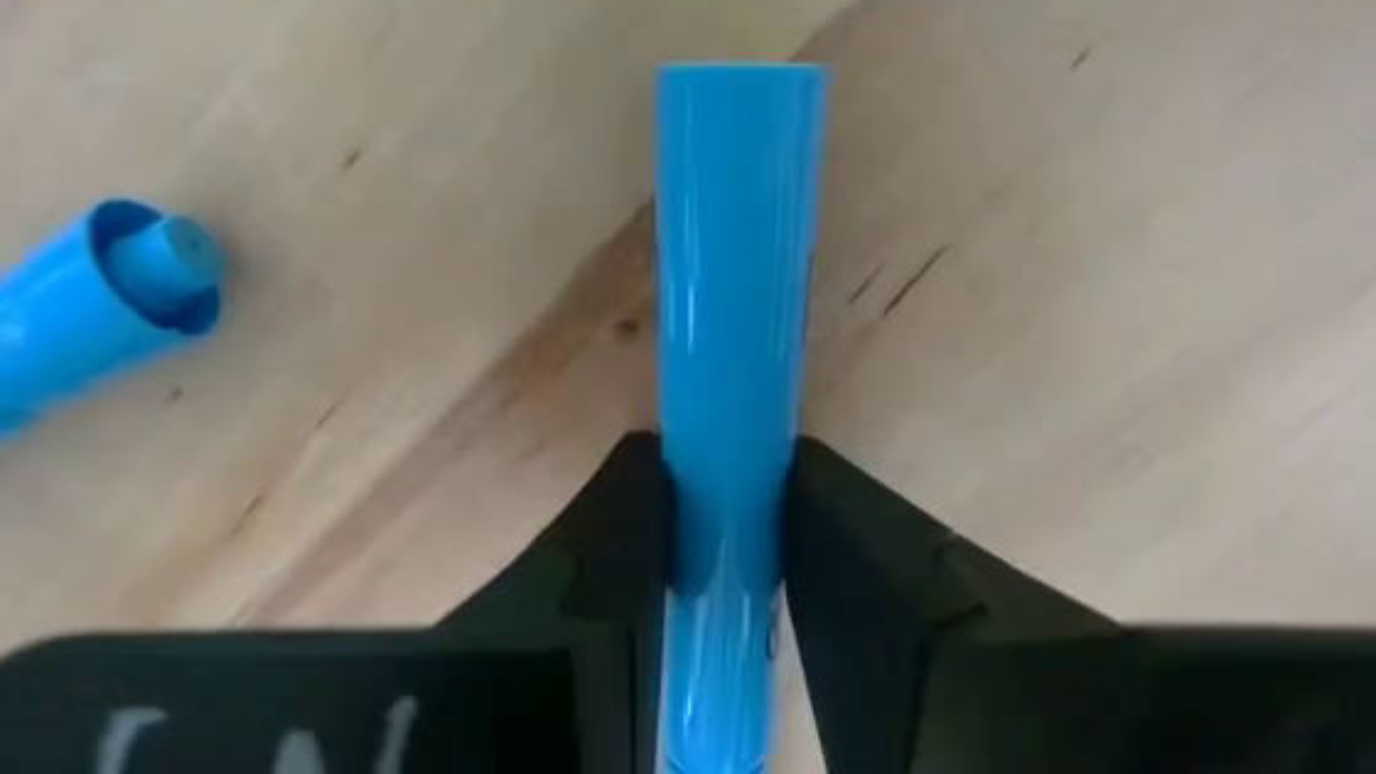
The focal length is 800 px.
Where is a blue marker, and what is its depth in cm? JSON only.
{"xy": [738, 109], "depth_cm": 7.4}
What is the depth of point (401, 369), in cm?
9.8
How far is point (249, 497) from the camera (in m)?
0.104
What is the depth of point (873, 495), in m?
0.085
